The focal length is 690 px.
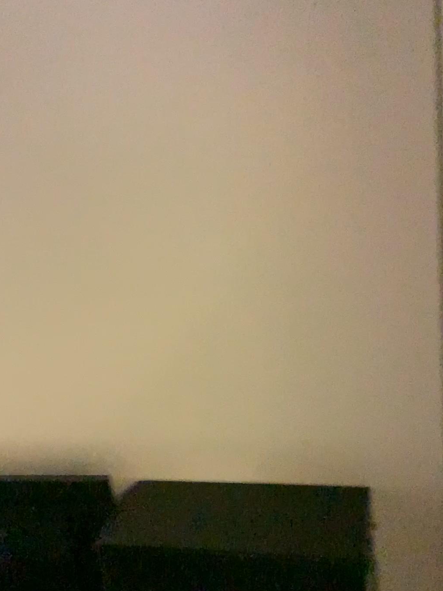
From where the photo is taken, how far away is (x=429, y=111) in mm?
1038

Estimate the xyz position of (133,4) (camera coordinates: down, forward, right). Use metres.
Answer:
(-0.45, 1.10, -0.14)

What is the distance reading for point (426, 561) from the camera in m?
1.26

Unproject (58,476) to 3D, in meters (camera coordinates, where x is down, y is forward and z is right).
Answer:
(0.37, 1.40, -0.33)

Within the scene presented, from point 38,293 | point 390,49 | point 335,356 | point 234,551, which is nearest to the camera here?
point 390,49

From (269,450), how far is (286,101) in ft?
2.01

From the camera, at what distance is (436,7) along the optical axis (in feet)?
3.01

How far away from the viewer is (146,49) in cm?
112

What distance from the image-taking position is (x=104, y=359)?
1.30m

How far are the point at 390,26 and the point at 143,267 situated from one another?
55cm

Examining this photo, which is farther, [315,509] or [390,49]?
[315,509]

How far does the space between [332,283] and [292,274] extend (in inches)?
2.6

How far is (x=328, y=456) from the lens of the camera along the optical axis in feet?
4.09

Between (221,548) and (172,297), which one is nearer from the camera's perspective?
(221,548)

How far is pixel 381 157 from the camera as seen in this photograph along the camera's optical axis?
1.08 m

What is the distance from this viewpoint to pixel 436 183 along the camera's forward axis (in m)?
1.06

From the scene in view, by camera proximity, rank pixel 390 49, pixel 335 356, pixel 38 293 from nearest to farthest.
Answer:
pixel 390 49, pixel 335 356, pixel 38 293

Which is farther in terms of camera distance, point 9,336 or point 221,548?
point 9,336

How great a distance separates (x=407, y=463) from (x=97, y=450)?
1.95 feet

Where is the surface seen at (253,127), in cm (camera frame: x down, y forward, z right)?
(-26, 111, 5)

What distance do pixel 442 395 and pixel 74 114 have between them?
2.56 ft

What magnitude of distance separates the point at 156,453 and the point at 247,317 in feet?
1.12

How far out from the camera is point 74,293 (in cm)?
128
